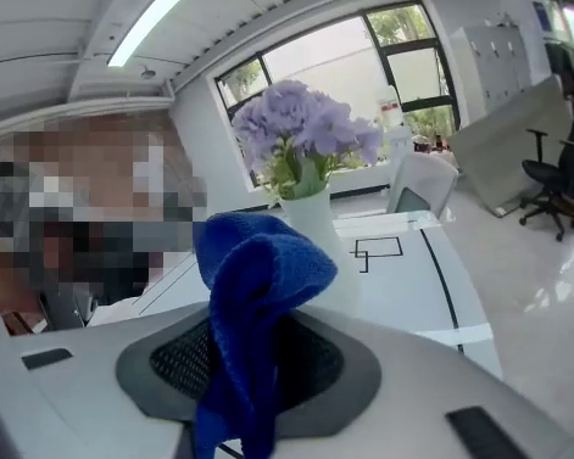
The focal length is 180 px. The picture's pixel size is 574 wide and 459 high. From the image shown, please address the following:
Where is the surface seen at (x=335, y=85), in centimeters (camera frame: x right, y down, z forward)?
(81.6, -214.7, 235.3)

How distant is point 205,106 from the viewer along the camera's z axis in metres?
2.695

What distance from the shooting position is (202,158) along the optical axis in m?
3.277

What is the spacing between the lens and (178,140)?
3182 millimetres

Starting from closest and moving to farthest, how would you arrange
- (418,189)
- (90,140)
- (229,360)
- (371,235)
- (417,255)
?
(229,360)
(417,255)
(371,235)
(418,189)
(90,140)

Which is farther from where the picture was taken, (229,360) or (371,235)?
(371,235)

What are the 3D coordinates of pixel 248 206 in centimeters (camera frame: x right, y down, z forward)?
(-76.5, -45.8, 355.8)

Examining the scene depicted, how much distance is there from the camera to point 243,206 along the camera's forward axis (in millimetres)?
3591

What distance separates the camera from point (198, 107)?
2734mm

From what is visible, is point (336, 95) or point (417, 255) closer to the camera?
point (417, 255)

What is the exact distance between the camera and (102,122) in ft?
5.721

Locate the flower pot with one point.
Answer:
(312,216)

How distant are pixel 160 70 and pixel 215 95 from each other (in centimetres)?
106.5

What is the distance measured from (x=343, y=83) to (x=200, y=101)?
245.7 cm

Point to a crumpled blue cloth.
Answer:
[258, 274]

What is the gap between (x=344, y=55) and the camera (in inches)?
80.89

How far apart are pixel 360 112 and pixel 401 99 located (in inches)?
25.69

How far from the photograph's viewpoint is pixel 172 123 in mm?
3000

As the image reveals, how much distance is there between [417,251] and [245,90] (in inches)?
137.35
